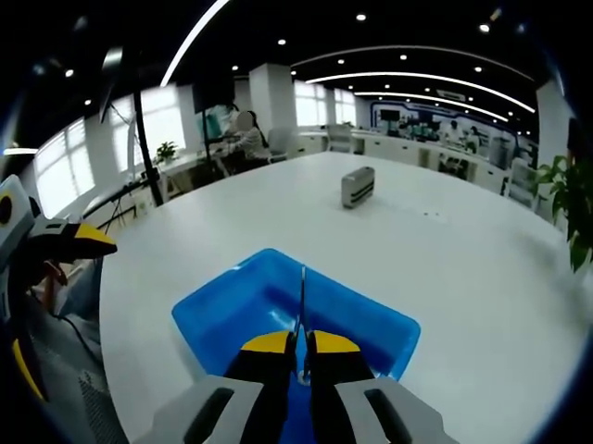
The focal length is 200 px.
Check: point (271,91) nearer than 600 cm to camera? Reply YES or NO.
YES
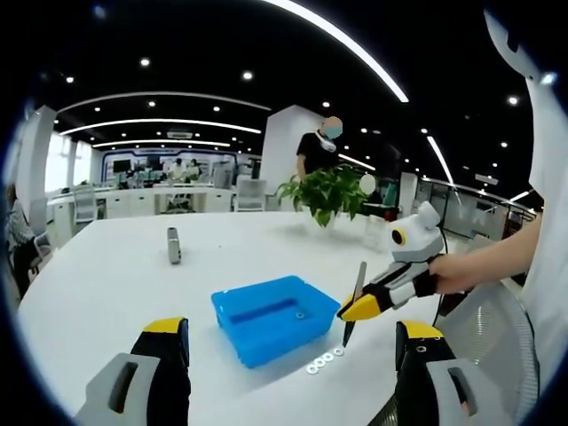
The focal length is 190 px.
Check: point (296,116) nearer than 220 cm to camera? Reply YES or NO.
NO
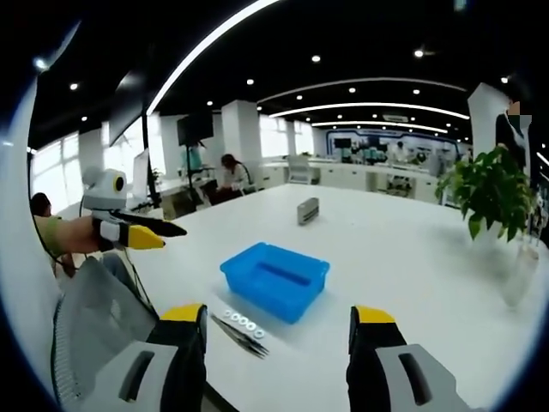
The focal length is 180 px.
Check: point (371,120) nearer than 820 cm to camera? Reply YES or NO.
YES
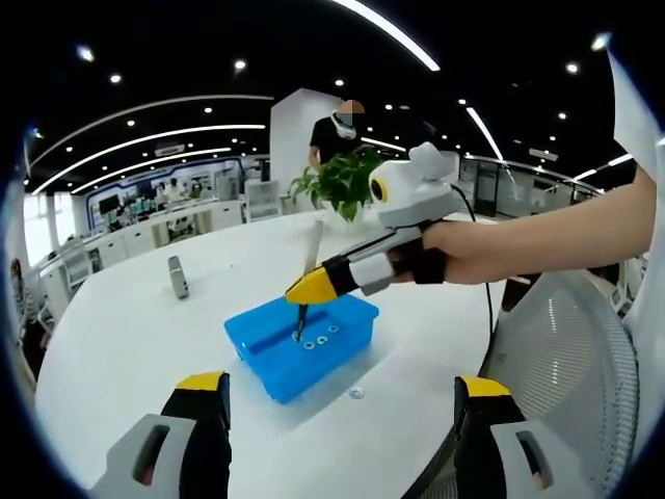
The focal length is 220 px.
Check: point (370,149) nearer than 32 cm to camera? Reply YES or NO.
NO
